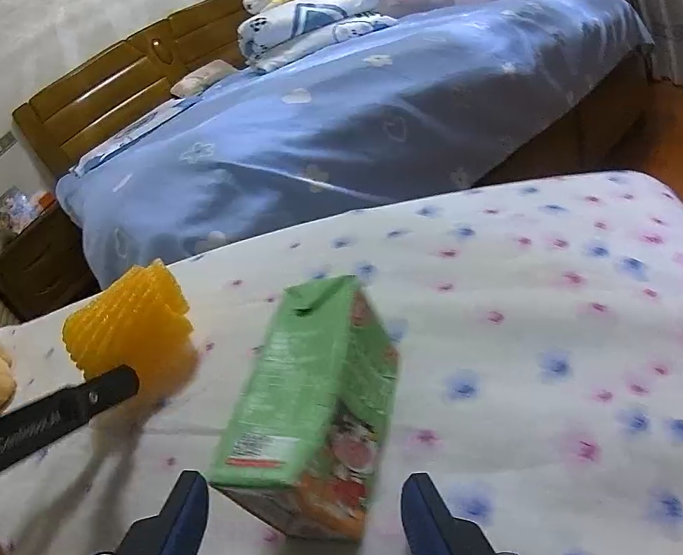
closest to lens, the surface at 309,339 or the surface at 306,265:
surface at 309,339
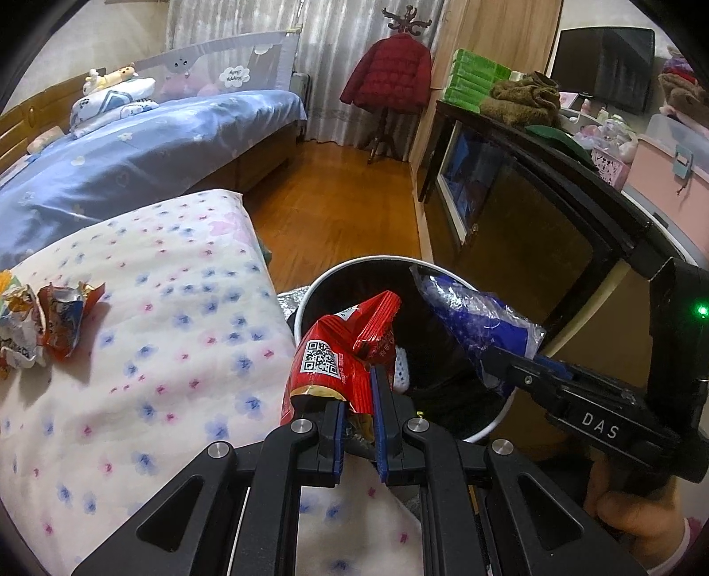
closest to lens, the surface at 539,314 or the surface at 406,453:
surface at 406,453
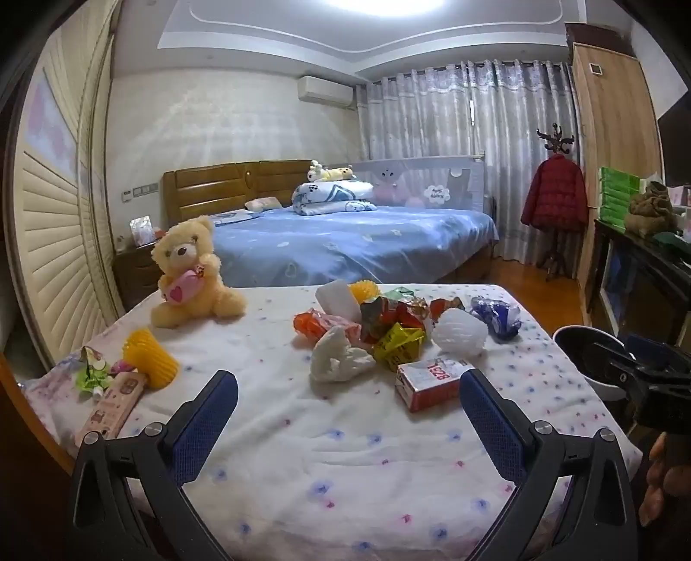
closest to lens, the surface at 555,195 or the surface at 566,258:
surface at 555,195
